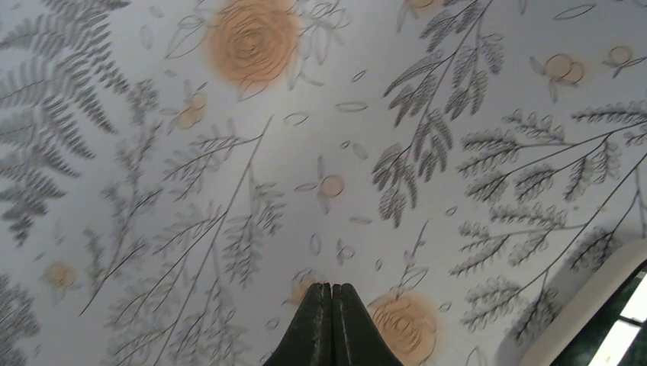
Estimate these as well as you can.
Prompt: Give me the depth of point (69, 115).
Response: 0.172 m

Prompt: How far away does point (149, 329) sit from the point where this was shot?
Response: 0.155 m

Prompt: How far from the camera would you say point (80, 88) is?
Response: 0.172 m

